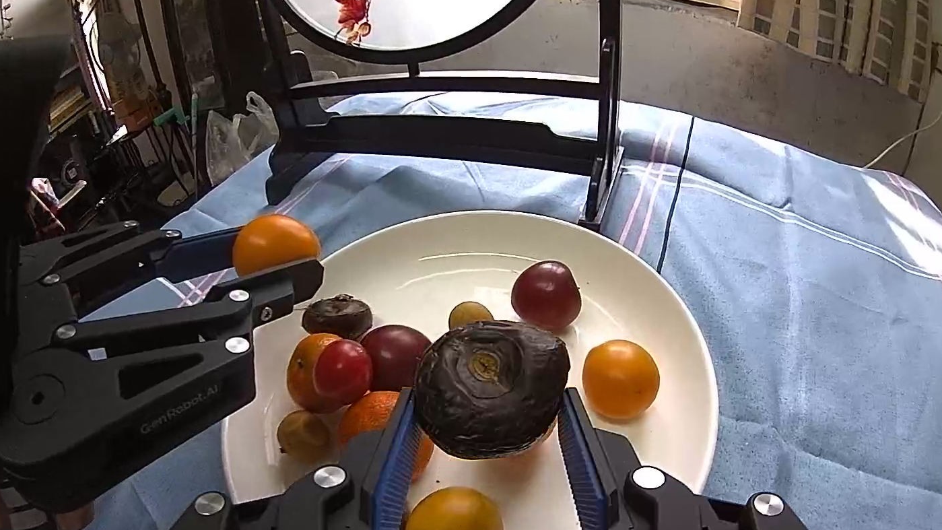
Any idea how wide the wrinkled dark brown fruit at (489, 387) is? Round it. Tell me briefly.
Something like 4 cm.
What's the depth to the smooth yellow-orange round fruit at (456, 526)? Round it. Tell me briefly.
13 cm, roughly.
